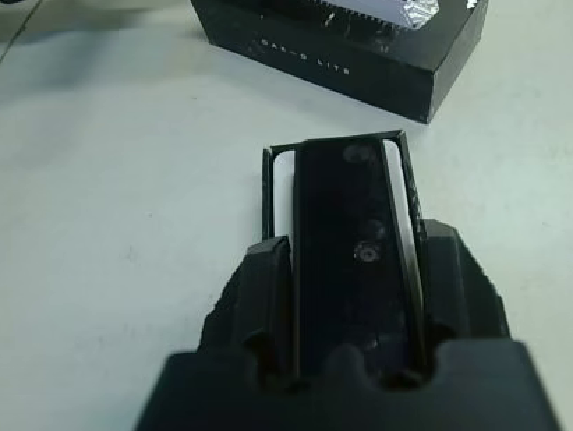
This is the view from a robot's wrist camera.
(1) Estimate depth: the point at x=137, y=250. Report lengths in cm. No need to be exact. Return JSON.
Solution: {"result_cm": 16}
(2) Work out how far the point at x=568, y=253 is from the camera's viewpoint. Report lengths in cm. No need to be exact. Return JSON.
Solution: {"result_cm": 13}
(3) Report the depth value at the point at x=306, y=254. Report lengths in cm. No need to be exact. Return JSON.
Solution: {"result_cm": 12}
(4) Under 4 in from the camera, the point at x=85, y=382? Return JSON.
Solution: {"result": false}
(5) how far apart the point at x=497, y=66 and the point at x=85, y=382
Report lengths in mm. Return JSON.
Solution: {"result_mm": 196}
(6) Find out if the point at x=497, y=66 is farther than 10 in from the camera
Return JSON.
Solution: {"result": false}
